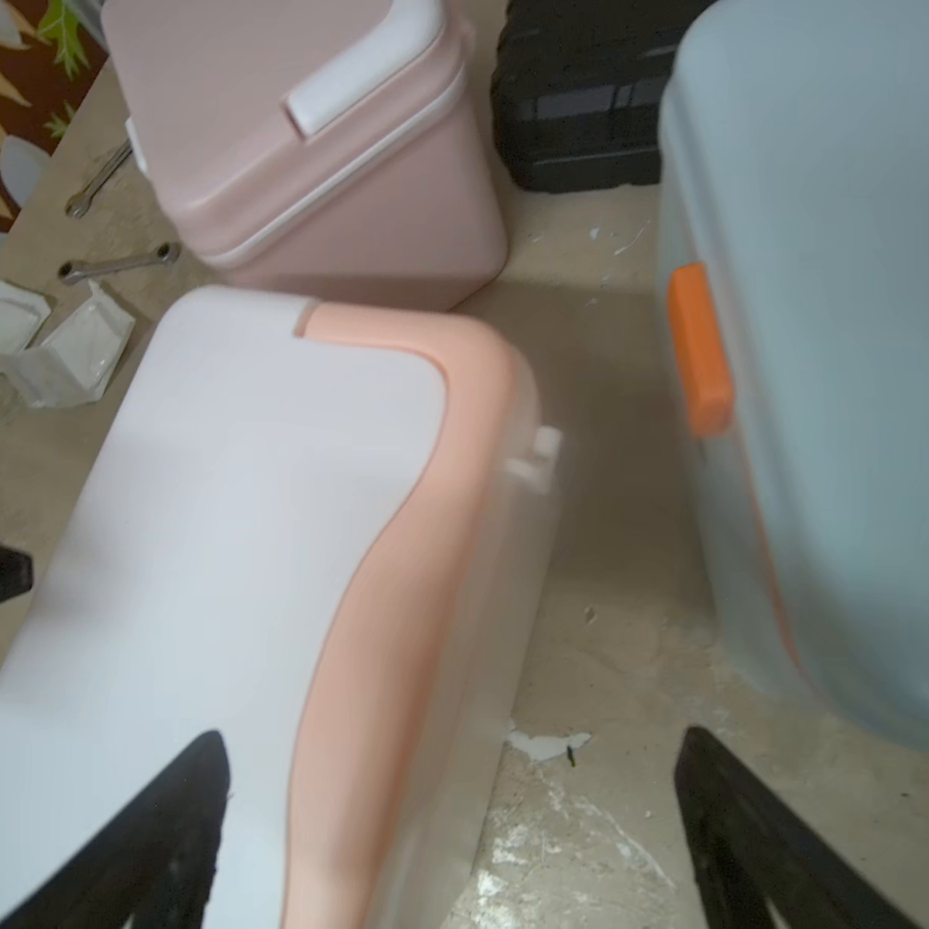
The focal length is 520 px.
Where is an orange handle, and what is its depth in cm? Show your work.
Pixel: (707, 382)
Edge pixels: (685, 266), (715, 433)
Span in the image = sqrt((715 - 685)^2 + (433 - 266)^2) = 170 px
Actual span: about 4.9 cm
Distance = focal length * actual span / span in the image = 520 * 4.9 / 170 = 15.0 cm
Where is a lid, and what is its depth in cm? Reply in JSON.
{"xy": [928, 176], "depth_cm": 13.2}
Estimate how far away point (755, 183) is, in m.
0.15
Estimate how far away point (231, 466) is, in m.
0.17
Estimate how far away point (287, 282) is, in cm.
27.0
